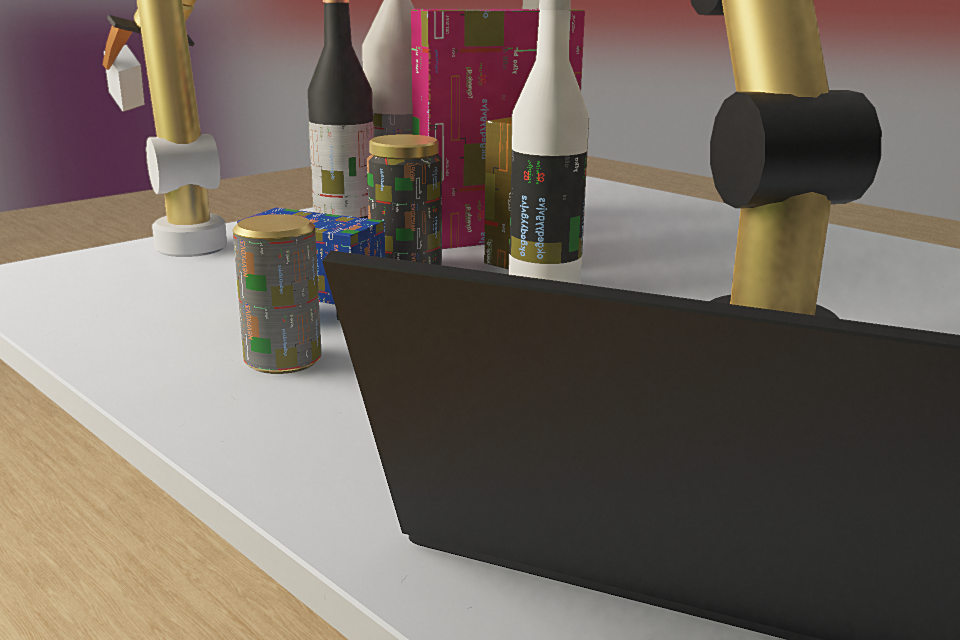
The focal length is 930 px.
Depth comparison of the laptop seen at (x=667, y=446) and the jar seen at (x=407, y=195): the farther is the jar.
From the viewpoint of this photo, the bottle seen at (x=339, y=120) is 42.1 in away.
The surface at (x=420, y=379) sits 17.4 in from the camera.
